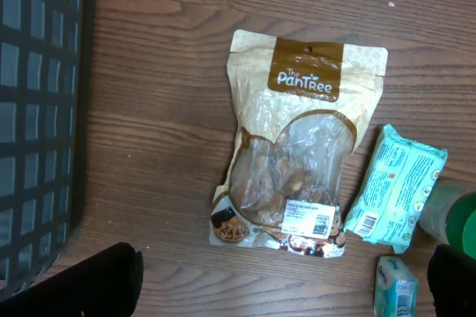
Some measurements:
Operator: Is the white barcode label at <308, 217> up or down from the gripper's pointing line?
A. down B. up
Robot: A. down
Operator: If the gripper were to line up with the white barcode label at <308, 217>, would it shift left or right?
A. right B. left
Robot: A. right
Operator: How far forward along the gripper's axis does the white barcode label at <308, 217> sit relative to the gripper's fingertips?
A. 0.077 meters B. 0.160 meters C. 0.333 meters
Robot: B. 0.160 meters
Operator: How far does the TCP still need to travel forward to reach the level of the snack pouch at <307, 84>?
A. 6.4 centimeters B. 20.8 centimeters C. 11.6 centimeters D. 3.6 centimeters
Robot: B. 20.8 centimeters
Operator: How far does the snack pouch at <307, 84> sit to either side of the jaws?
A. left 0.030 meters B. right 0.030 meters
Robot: B. right 0.030 meters
